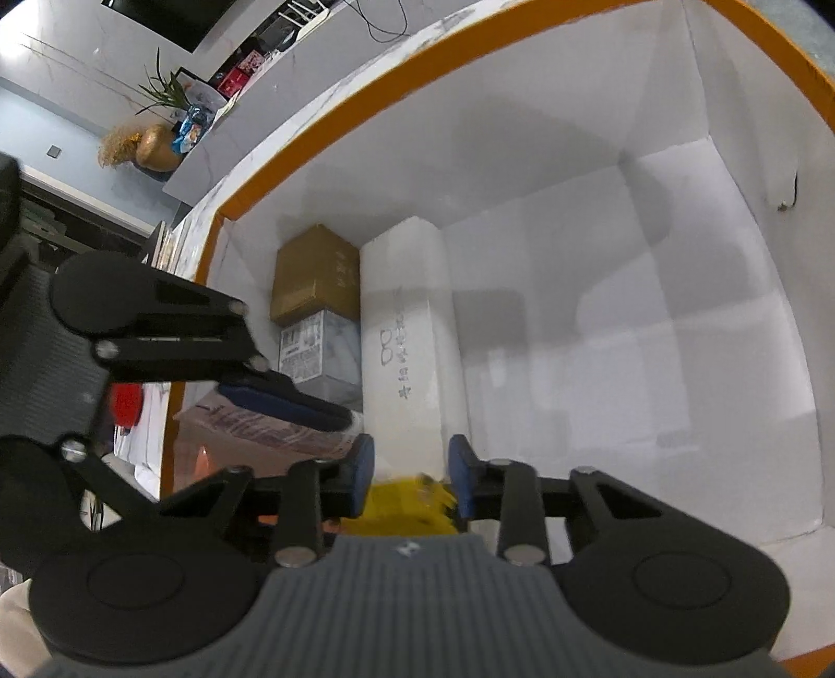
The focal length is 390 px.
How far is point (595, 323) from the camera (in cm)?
17.2
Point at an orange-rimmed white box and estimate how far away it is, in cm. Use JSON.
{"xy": [469, 104], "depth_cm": 15.6}
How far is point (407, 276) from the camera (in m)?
0.215
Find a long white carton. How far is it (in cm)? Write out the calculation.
Position in the image: (407, 333)
Opposite edges: (362, 350), (459, 345)
Size in pixels = sqrt((459 - 362)^2 + (350 - 345)^2) = 97 px
True size ≈ 5.4 cm
Depth = focal length * true size / size in pixels = 390 * 5.4 / 97 = 21.7 cm
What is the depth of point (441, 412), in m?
0.179
